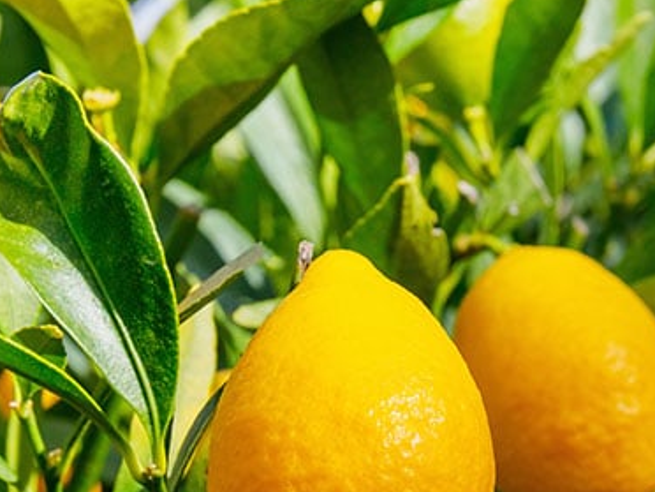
max dimension of the green leaf near column 83, row 240: 68 mm
depth of the green leaf near column 83, row 240: 396 mm
the ripe lemon-like fruit near column 351, row 454 camera range: 379 mm
